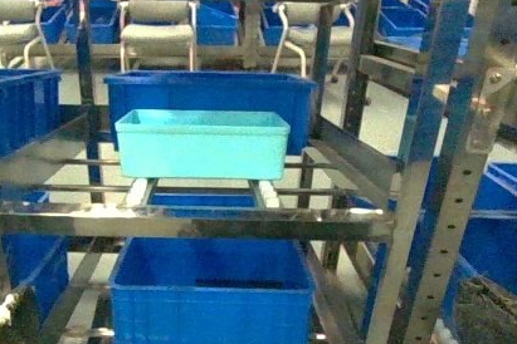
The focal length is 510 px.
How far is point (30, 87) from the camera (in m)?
1.25
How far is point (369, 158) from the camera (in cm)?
104.3
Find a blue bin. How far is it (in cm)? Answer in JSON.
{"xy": [194, 299], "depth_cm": 105.7}
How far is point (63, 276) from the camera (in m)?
1.32
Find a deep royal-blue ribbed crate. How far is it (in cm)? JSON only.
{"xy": [230, 92], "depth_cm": 117.1}
